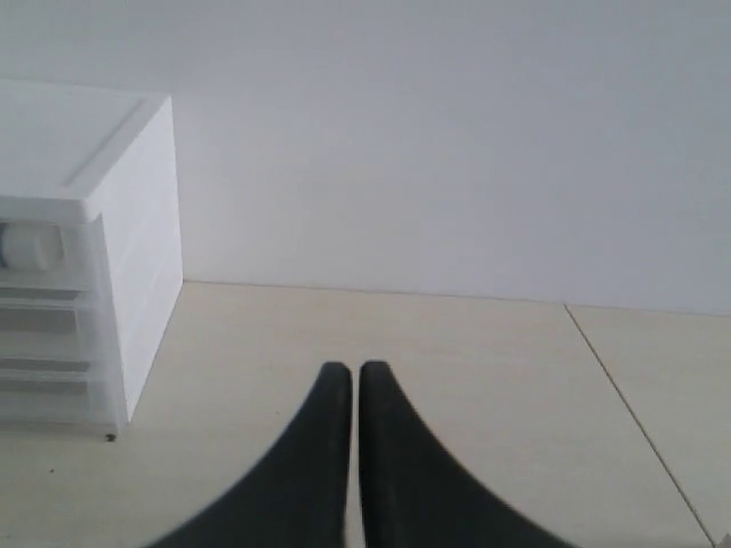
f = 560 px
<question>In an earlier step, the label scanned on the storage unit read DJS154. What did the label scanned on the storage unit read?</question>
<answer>The label read DJS154.</answer>
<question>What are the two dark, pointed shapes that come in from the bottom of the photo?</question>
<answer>They are the fingers of the gripper.</answer>
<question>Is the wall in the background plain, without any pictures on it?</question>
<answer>Yes, the wall in the background is plain.</answer>
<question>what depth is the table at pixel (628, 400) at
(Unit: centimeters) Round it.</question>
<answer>Somewhere near 62 cm.</answer>
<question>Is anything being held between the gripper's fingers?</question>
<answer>No, nothing is held.</answer>
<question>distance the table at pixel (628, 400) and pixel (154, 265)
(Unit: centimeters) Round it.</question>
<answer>My estimate is 52 cm.</answer>
